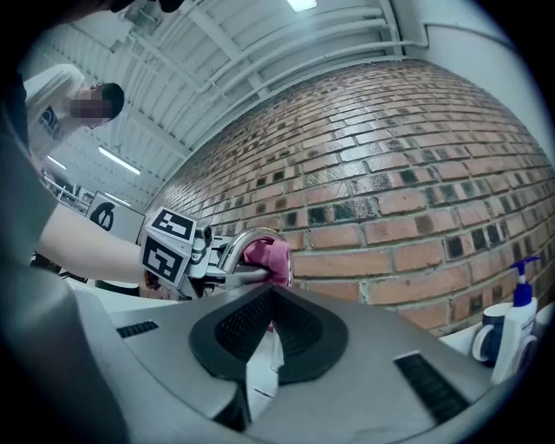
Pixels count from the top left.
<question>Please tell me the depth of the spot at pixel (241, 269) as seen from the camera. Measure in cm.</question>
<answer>Around 18.9 centimeters.</answer>
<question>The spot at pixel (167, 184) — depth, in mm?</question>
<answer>It's roughly 2035 millimeters from the lens.</answer>
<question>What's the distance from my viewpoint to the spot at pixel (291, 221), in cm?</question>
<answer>Close to 35.9 centimeters.</answer>
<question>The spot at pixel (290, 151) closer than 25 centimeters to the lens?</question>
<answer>No</answer>
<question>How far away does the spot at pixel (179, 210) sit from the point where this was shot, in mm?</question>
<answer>About 936 millimeters from the camera.</answer>
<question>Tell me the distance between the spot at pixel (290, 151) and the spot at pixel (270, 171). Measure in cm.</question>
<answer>Around 11.5 centimeters, point to point.</answer>
